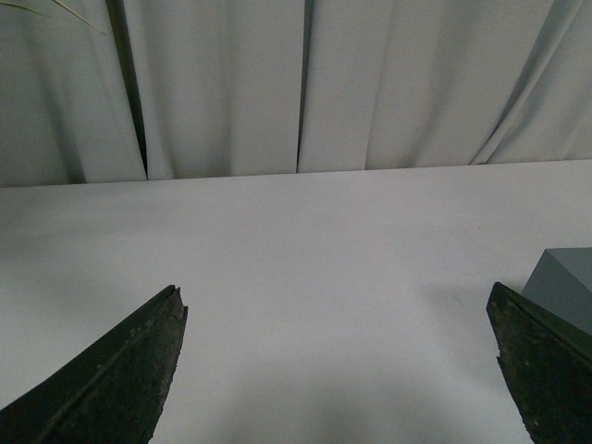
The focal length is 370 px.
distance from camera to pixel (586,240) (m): 0.449
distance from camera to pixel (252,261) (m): 0.401
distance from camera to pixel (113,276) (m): 0.375
